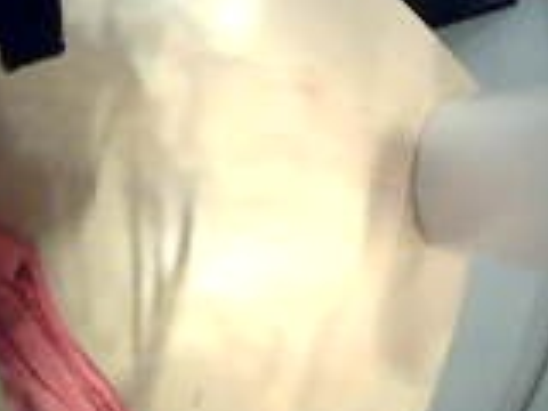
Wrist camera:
Query: In this picture, how far from the camera is the spot at (457, 231) in metres? Digits only.
Result: 0.177
Query: How far from the camera would you say the spot at (512, 8) is in metres? Digits only.
Result: 0.473
Query: For this image, determine the depth of the spot at (467, 248). In metres, please. Digits only.
Result: 0.178
Query: does the spot at (488, 214) exceed 0.07 metres in distance from the camera
Write 1 for yes and 0 for no.
Result: 1
Query: Find the distance between the spot at (409, 196) and the camera. In metres, please. Digits only.
Result: 0.205
Query: how far between the spot at (409, 196) and the spot at (488, 214)
In metres, please. Digits only.
Result: 0.071
Query: The spot at (186, 186) — depth in metres? Digits only.
Result: 0.128
Query: What's the camera's distance to the spot at (179, 323) in metres? Digits only.
Result: 0.136
